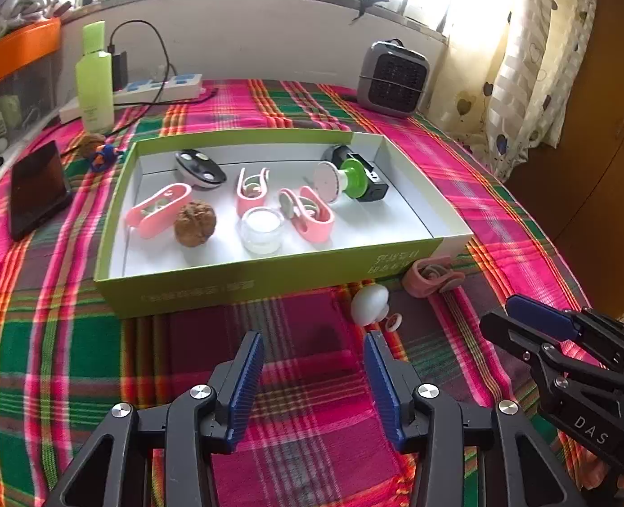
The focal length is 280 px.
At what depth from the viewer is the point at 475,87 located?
55.5 cm

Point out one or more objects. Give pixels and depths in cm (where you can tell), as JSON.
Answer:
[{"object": "green bottle", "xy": [95, 85]}, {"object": "white knob", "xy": [369, 304], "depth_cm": 14.3}, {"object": "grey heater", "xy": [392, 79], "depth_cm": 38.6}, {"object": "walnut", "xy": [195, 222], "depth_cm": 15.4}, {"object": "pink clip", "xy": [429, 274], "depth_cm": 17.5}, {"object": "black phone", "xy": [36, 189]}]

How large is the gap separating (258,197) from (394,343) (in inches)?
5.10

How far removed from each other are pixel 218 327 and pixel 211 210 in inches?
2.83

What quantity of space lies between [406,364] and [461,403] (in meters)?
0.026

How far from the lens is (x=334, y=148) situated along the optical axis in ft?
0.819

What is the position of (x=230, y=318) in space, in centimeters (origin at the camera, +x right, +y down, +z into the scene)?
(-4.5, 3.5, 14.4)

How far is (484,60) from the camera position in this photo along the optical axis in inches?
19.13

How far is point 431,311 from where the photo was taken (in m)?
0.173

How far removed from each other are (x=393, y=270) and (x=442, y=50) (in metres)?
0.760

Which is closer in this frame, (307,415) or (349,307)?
(307,415)

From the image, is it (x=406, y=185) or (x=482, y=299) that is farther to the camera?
(x=406, y=185)

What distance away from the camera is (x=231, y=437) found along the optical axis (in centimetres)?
6.3

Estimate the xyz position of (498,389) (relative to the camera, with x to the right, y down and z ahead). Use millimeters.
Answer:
(127, 90, 139)

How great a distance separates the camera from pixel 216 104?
0.342 m

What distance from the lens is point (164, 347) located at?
0.125 meters

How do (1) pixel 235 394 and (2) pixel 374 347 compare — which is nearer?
(1) pixel 235 394

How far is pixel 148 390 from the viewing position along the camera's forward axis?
10.8 centimetres
